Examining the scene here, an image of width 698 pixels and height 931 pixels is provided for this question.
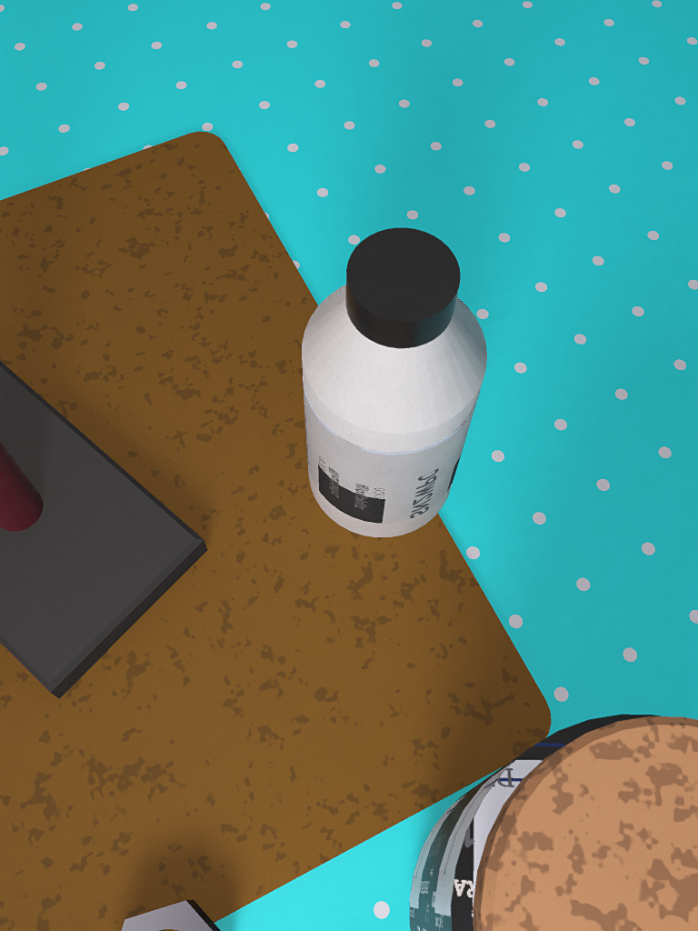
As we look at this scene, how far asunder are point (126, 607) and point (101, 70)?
27.4 cm

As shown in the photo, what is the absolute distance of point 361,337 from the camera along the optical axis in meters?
0.253

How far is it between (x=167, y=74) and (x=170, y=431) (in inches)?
7.63

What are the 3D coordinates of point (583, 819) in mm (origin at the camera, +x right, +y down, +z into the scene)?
(45, 68, 178)

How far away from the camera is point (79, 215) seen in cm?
40.5

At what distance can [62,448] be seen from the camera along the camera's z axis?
0.342 meters

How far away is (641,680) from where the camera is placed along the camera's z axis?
1.073 feet

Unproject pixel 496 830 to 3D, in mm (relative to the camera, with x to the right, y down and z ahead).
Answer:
(29, 71, 180)

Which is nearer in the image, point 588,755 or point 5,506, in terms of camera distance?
point 588,755

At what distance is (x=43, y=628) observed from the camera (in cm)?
31.3

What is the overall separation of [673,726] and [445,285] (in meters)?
0.121

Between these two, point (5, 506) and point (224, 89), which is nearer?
point (5, 506)

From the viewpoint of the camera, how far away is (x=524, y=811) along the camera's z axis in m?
0.178

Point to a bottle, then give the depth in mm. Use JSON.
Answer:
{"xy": [390, 385], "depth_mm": 257}

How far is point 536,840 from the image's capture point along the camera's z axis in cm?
17.6

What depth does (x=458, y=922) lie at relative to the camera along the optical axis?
18.7cm

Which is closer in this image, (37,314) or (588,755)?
(588,755)

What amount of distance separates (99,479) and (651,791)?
0.224m
